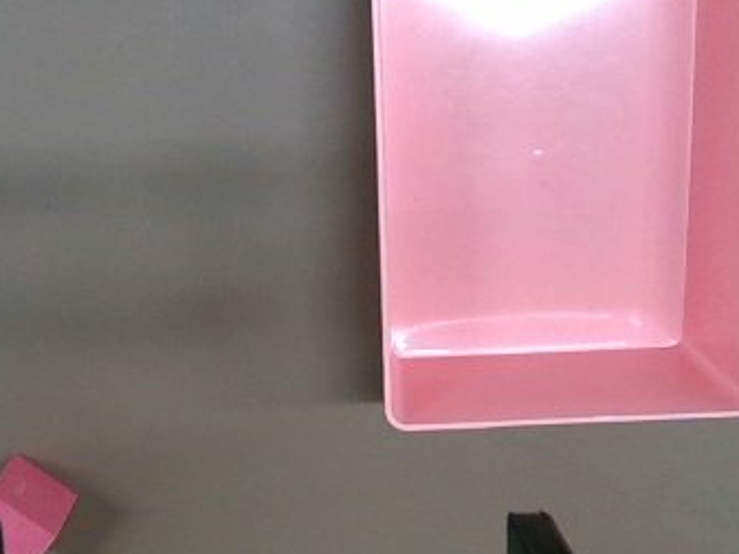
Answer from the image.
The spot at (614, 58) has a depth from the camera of 595 millimetres.
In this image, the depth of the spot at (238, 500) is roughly 684 millimetres.
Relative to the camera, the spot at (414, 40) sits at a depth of 586 millimetres.
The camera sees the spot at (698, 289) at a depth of 628 millimetres.
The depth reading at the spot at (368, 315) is 643 millimetres.
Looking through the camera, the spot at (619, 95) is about 603 millimetres away.
